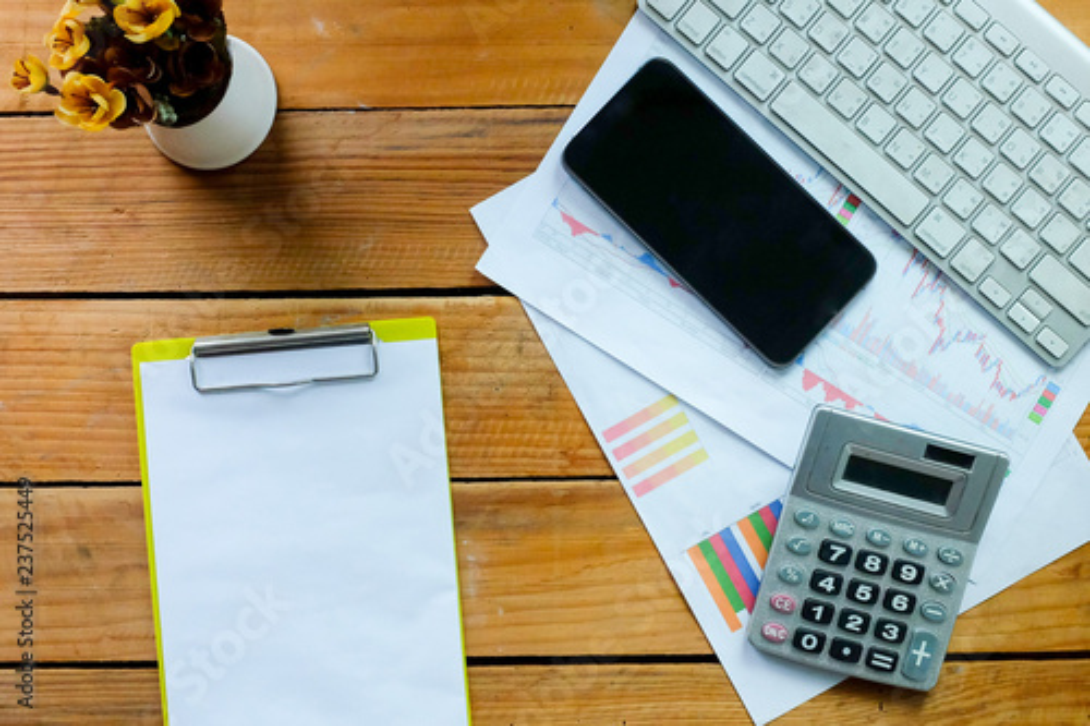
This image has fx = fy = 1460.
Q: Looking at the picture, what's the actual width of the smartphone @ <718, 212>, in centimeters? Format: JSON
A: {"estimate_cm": 7.0}
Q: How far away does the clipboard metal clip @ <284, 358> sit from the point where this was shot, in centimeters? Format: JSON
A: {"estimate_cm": 69.0}
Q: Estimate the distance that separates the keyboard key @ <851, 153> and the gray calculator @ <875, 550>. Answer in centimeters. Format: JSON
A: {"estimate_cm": 18.6}
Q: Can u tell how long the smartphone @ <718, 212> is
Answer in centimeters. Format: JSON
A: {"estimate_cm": 14.7}
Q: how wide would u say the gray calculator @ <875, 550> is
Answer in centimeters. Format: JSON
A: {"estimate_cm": 9.1}
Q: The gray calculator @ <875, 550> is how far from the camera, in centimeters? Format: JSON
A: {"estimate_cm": 68.6}
